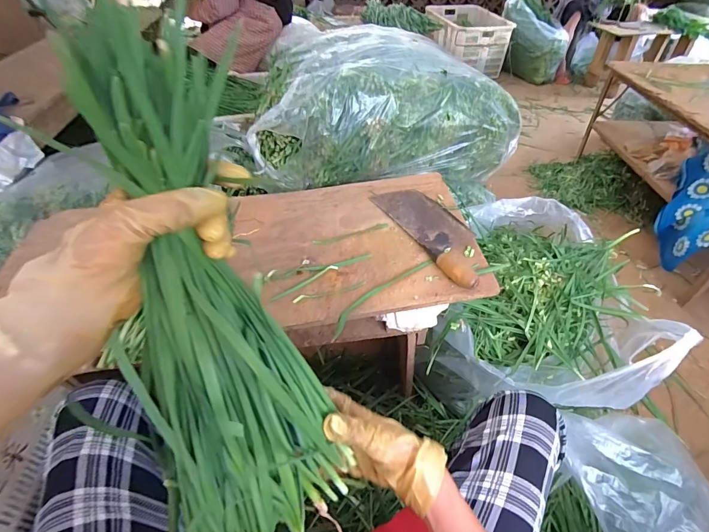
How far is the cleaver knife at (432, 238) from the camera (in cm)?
64.8
